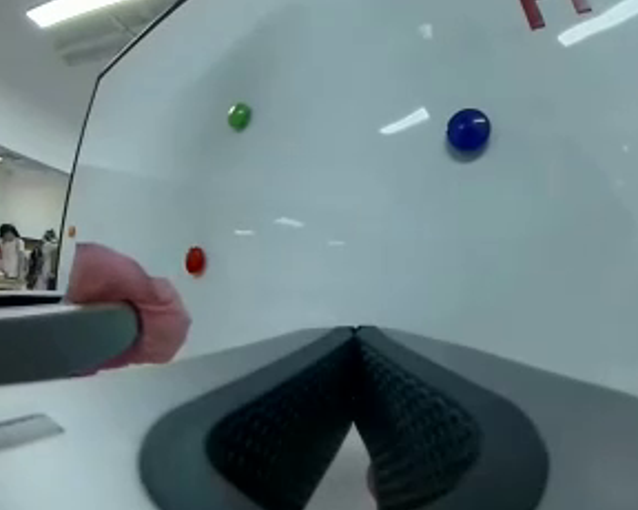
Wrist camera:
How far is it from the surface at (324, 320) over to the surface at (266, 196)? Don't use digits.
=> fourteen centimetres
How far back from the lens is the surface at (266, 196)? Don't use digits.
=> thirty-five centimetres
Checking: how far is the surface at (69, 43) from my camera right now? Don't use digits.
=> two hundred ninety-three centimetres
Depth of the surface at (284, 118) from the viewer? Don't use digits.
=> thirty-four centimetres
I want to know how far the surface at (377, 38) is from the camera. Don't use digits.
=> twenty-seven centimetres
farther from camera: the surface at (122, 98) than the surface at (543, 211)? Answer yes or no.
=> yes
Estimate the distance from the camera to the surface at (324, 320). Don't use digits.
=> twenty-nine centimetres
